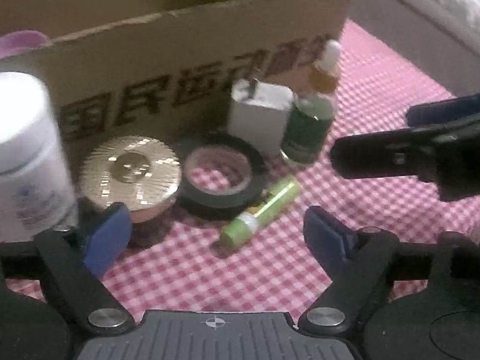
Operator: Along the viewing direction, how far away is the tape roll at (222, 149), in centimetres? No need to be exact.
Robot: 26
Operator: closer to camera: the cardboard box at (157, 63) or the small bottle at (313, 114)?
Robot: cardboard box
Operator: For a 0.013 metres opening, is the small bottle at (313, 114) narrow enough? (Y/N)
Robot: N
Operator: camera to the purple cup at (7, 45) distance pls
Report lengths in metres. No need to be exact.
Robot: 0.32
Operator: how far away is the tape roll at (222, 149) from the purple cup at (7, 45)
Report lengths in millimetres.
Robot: 241
